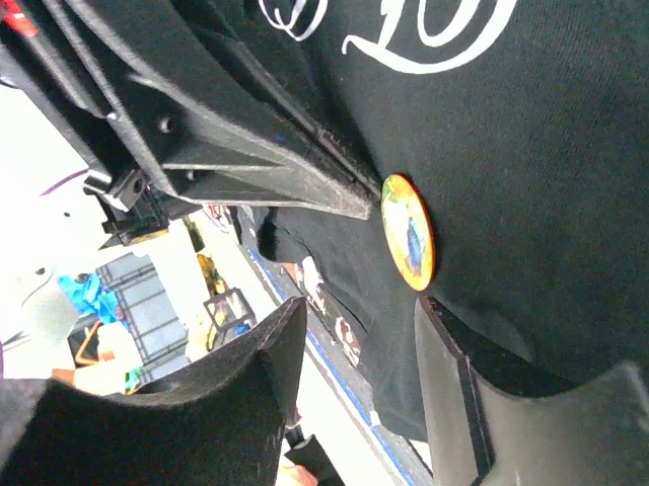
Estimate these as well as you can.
The side-to-side move that centers the gripper on the disc is 16 millimetres to the right.
Moving straight along its axis, the tool tip reaches the level of the disc after 28 millimetres.
For alignment with the garment seen at column 590, row 149, the direction of travel is right.
